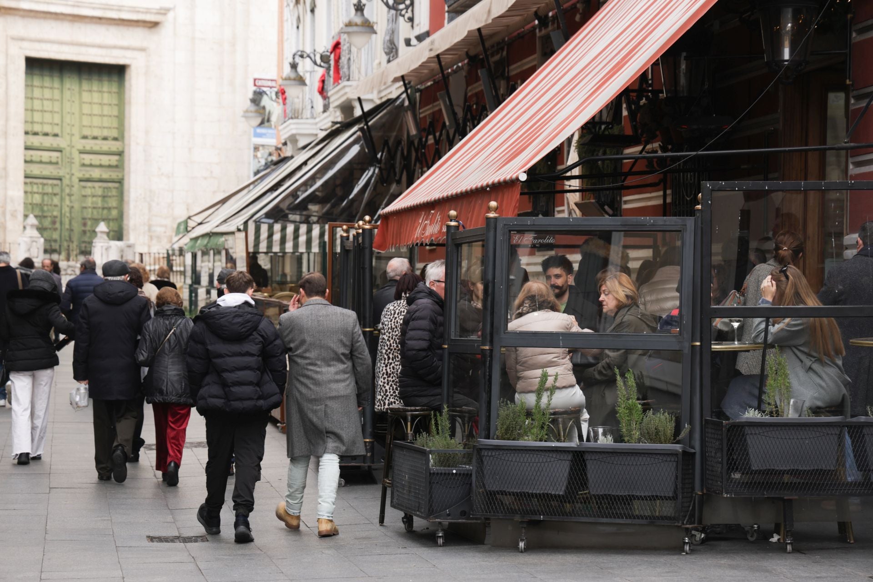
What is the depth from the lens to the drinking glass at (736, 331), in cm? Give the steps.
Opposite edges: (734, 318), (736, 341)
True span parallel to the image plane ≈ 14.4 cm
Apparent span = √((736 − 734)² + (341 − 318)²) = 23 px
Focal length ≈ 2400 px
Depth = focal length × true span / apparent span = 2400 × 14.4 / 23 = 1502.6 cm
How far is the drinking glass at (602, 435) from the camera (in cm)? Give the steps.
Opposite edges: (589, 435), (613, 435)
True span parallel to the image plane ≈ 15.0 cm
Apparent span = 613 − 589 = 24 px
Depth = focal length × true span / apparent span = 2400 × 15.0 / 24 = 1500.0 cm
